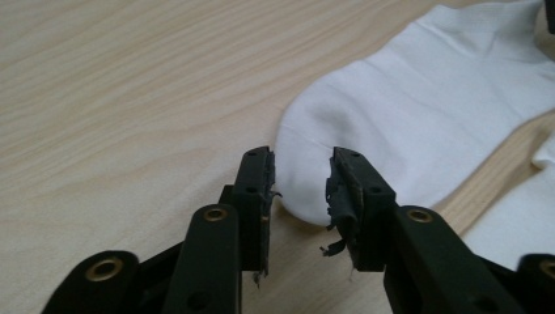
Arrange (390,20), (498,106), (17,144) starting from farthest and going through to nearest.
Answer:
(390,20), (498,106), (17,144)

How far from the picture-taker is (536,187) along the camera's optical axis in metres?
0.130

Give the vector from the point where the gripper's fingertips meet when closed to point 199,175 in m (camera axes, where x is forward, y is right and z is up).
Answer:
(0.012, -0.044, -0.001)

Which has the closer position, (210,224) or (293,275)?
(210,224)

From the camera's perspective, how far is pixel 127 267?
58 millimetres

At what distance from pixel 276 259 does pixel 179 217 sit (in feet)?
0.140

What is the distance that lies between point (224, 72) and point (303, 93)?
4.6 centimetres

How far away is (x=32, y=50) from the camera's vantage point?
15.4cm

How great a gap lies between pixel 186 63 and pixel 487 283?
15.6 centimetres

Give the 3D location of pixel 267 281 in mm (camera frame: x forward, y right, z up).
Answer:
(107, -4, -47)

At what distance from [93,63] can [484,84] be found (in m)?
0.219

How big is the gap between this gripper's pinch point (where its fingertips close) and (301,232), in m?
0.023

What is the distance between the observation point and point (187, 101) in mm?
144

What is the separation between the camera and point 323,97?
0.452 feet

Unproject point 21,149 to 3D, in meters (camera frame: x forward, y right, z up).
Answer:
(0.126, -0.114, 0.003)

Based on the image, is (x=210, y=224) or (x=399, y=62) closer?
(x=210, y=224)

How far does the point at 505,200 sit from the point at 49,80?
228 millimetres

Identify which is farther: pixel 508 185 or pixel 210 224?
pixel 508 185

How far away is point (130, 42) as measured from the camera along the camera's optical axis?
0.529ft

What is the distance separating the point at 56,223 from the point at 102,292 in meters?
0.082

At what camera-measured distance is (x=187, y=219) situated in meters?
0.116

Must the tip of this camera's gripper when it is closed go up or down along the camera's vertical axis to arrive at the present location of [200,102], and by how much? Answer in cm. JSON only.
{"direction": "up", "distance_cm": 3.5}

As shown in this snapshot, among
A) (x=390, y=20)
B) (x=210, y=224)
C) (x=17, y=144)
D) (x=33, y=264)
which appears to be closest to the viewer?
(x=210, y=224)

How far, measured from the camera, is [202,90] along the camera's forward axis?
5.81 inches

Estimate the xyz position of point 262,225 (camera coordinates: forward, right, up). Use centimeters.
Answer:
(7.3, -0.4, -1.8)

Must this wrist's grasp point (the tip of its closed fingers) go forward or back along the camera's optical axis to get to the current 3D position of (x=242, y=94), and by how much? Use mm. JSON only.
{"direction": "forward", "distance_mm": 34}

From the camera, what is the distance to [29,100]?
13.8 centimetres
